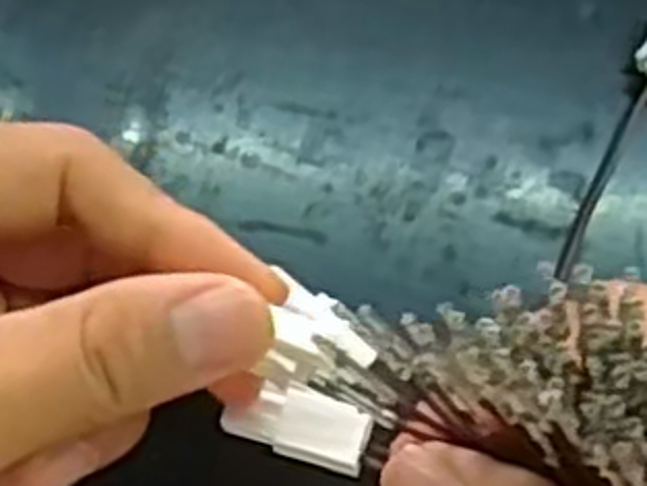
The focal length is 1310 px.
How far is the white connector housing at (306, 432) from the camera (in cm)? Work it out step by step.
Endpoints: (226, 407), (366, 453)
Real span ≈ 2.5 cm
Span in pixels = sqrt((366 - 226)^2 + (453 - 407)^2) = 147 px
Depth = focal length * real span / span in pixels = 1310 * 2.5 / 147 = 22.3 cm
